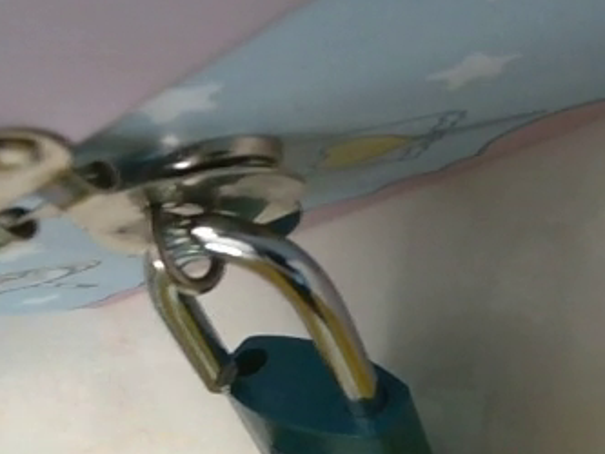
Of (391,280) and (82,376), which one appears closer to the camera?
(391,280)

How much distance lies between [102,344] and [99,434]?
0.019 meters

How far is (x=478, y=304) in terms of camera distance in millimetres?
92

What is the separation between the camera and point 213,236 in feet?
0.215

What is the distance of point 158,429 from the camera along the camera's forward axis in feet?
0.436

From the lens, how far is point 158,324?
0.433ft

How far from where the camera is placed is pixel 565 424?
0.085 metres

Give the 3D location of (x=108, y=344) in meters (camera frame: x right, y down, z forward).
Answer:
(-0.038, 0.023, 0.143)

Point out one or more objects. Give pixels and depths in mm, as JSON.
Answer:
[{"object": "small blue-teal padlock", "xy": [342, 449], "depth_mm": 76}]

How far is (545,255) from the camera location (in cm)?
8.6

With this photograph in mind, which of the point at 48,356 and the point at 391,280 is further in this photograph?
the point at 48,356

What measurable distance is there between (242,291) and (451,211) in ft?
0.135

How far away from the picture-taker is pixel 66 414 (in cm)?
15.2

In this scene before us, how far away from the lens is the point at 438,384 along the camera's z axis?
96 millimetres

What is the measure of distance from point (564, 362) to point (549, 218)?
18mm

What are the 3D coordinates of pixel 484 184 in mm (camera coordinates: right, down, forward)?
(24, -6, 92)

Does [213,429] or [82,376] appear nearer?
[213,429]

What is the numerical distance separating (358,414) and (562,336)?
28 mm
